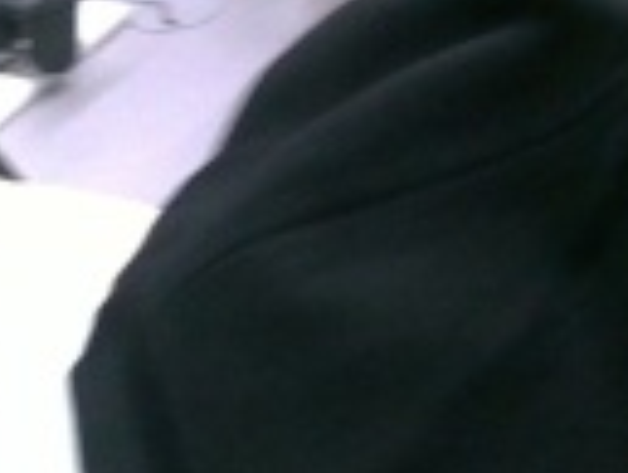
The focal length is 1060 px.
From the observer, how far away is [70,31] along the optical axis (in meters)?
2.311

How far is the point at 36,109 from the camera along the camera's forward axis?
88.13 inches

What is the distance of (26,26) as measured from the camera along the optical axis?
227.7 cm

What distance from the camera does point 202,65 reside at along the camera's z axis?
2.453m

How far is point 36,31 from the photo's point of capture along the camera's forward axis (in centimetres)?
227.0
